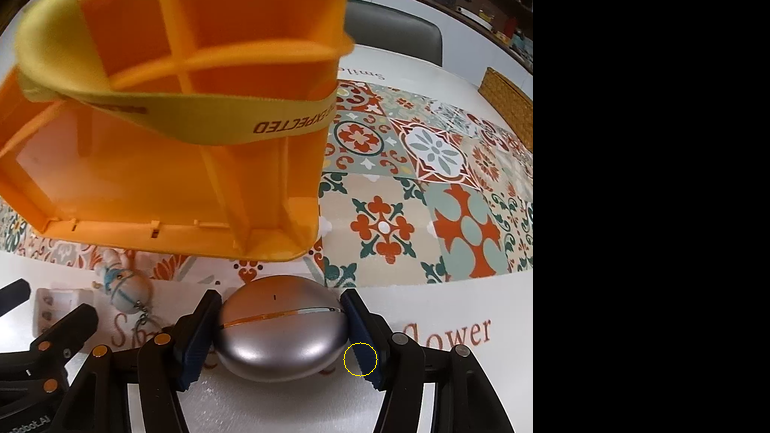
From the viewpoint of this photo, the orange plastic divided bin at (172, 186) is 0.105 m away.
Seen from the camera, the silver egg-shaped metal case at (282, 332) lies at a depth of 0.084 m.
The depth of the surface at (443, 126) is 0.223 m.
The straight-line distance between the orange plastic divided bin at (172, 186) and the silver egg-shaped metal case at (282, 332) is 0.083 m.
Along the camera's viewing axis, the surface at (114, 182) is 0.103 m out.
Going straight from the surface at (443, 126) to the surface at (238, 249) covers 0.302 m.
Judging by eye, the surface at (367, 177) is 0.172 m from the camera.
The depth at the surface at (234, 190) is 0.092 m.
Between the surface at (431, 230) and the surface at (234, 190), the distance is 0.148 m.
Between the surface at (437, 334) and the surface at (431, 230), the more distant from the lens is the surface at (431, 230).
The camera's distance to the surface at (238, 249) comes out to 0.123 m.
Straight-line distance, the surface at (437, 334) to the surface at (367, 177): 0.130 m.
